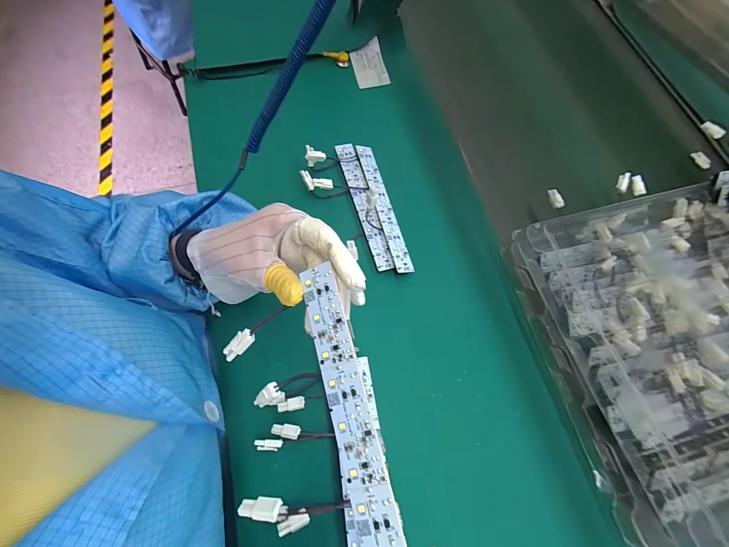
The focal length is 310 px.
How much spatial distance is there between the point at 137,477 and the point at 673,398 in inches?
18.34

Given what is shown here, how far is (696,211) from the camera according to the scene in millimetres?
402

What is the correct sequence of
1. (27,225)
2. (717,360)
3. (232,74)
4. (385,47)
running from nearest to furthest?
(27,225), (717,360), (232,74), (385,47)

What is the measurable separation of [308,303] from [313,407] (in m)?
0.166

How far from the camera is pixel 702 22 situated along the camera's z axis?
55.3 centimetres

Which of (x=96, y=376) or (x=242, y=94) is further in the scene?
(x=242, y=94)

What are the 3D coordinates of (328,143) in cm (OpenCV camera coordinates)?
(-6.3, -23.0, 55.3)

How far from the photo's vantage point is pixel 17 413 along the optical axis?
0.551 ft

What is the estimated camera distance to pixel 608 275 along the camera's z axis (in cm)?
36.9

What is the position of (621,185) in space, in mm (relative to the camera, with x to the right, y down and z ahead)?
(330, -113, 402)

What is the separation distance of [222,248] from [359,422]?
15.1 centimetres

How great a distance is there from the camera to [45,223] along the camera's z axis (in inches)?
9.29

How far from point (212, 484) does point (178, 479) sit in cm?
4.8

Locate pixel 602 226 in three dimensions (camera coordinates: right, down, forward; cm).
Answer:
(28.8, -5.7, 37.8)

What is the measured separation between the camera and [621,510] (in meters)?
0.297

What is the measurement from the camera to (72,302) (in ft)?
0.669

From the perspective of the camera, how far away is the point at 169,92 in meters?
1.517

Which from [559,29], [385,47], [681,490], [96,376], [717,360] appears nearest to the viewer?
[96,376]

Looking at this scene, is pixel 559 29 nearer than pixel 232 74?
No

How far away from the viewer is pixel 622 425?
0.303 meters

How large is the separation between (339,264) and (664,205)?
1.553 ft

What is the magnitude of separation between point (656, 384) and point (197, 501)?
0.448 m

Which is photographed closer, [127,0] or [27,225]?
[27,225]
